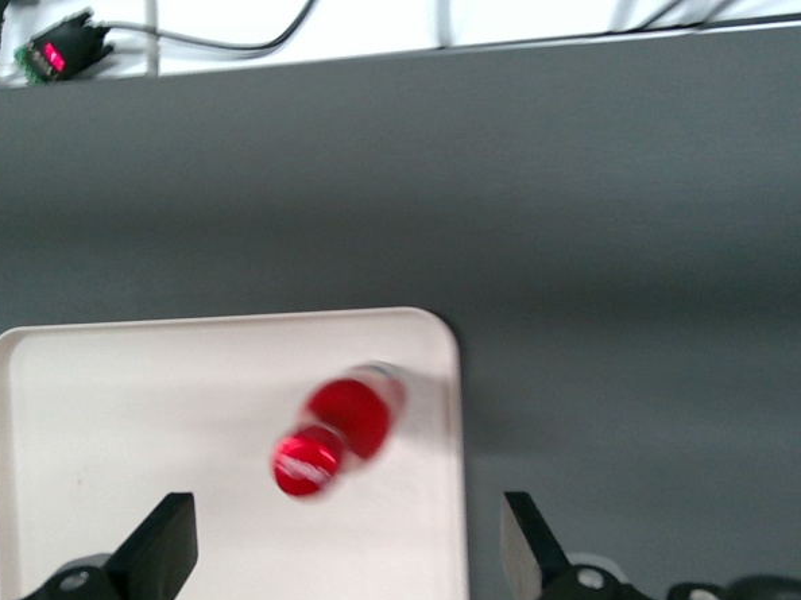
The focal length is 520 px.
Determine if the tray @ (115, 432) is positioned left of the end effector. Yes
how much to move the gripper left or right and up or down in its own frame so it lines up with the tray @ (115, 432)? It's 200 mm left and 66 mm down.
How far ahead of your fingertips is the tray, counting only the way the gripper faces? 251 mm from the fingertips.
